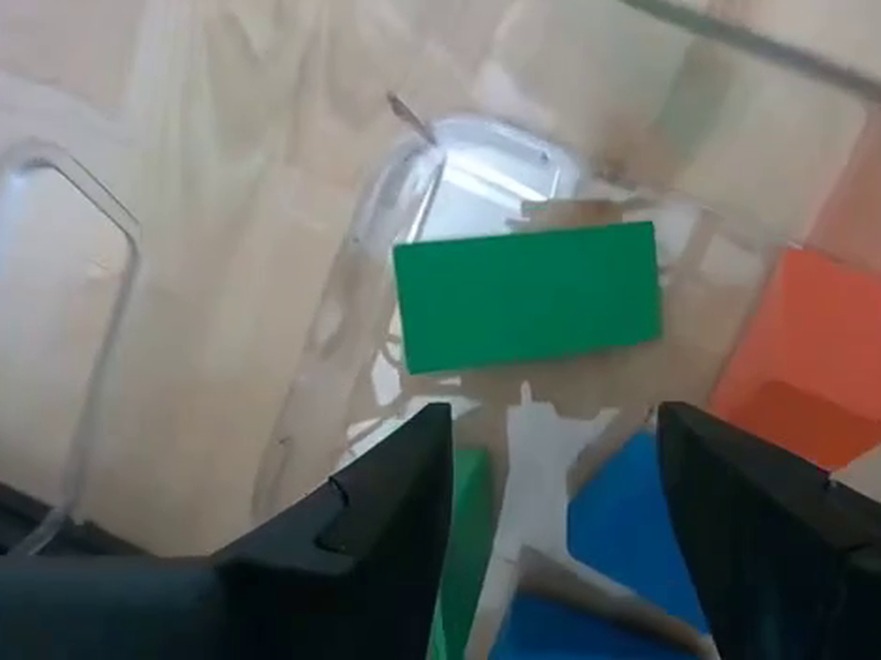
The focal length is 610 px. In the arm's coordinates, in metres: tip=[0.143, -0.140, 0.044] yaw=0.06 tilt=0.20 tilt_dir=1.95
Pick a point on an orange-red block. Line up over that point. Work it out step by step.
Orange-red block: at (810, 357)
Where the gripper would land: (543, 362)
Offset right in the image: about 0.058 m
Offset up in the image: about 0.009 m
Image right, in the arm's axes = (cos(yaw), sin(yaw)) = (cos(0.06), sin(0.06)) = (0.998, 0.060)
Image up, in the arm's axes = (-sin(yaw), cos(yaw)) = (-0.060, 0.998)
Move = offset right * image right + offset up * image up = 0.058 * (0.998, 0.060) + 0.009 * (-0.060, 0.998) = (0.057, 0.012) m
Goal = tip + move = (0.143, -0.140) + (0.057, 0.012) = (0.200, -0.128) m
Length of the move = sqrt(0.057^2 + 0.012^2) = 0.058 m
Lined up already (within 0.02 m)? 0.058 >= 0.02, so no
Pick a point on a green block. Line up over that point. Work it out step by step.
Green block: at (527, 293)
Where the gripper would land: (543, 362)
Offset right in the image: about -0.005 m
Offset up in the image: about 0.022 m
Image right, in the arm's axes = (cos(yaw), sin(yaw)) = (cos(0.06), sin(0.06)) = (0.998, 0.060)
Image up, in the arm's axes = (-sin(yaw), cos(yaw)) = (-0.060, 0.998)
Move = offset right * image right + offset up * image up = -0.005 * (0.998, 0.060) + 0.022 * (-0.060, 0.998) = (-0.006, 0.022) m
Goal = tip + move = (0.143, -0.140) + (-0.006, 0.022) = (0.137, -0.118) m
Length of the move = sqrt((-0.006)^2 + 0.022^2) = 0.023 m
Lined up already (within 0.02 m)? 0.023 >= 0.02, so no
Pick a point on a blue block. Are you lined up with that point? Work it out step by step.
Blue block: at (640, 529)
Where the gripper would land: (543, 362)
Offset right in the image: about 0.026 m
Offset up in the image: about -0.041 m
Image right, in the arm's axes = (cos(yaw), sin(yaw)) = (cos(0.06), sin(0.06)) = (0.998, 0.060)
Image up, in the arm's axes = (-sin(yaw), cos(yaw)) = (-0.060, 0.998)
Move = offset right * image right + offset up * image up = 0.026 * (0.998, 0.060) + (-0.041) * (-0.060, 0.998) = (0.028, -0.039) m
Goal = tip + move = (0.143, -0.140) + (0.028, -0.039) = (0.171, -0.179) m
Length of the move = sqrt(0.028^2 + (-0.039)^2) = 0.048 m
Lined up (within 0.02 m)? 0.048 >= 0.02, so no
